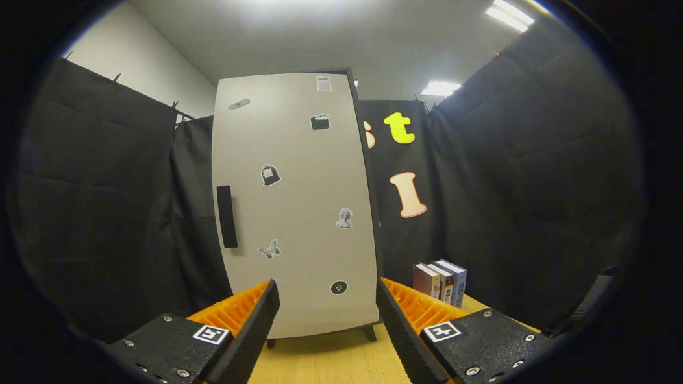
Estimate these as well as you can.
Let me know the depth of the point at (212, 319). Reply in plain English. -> 71 millimetres from the camera.
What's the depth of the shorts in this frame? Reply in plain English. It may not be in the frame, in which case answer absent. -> absent
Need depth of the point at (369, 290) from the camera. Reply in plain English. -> Roughly 360 millimetres.
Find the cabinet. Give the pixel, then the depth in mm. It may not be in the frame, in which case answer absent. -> (295, 204), 346 millimetres
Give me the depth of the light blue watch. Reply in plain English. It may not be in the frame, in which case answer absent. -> absent
